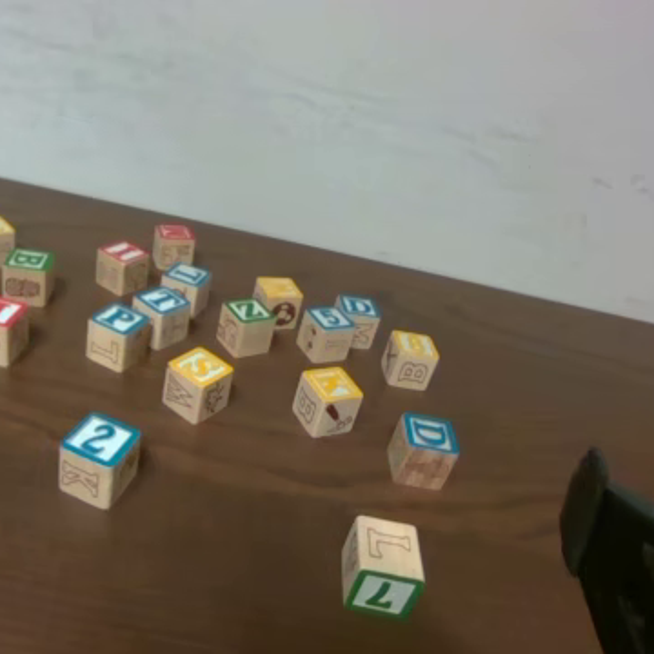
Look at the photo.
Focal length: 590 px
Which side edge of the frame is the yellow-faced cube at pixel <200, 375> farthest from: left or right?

right

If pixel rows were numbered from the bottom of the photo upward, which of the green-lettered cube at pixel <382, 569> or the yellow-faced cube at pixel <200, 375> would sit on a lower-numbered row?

the green-lettered cube

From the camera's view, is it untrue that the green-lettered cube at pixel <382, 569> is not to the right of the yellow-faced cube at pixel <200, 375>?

yes

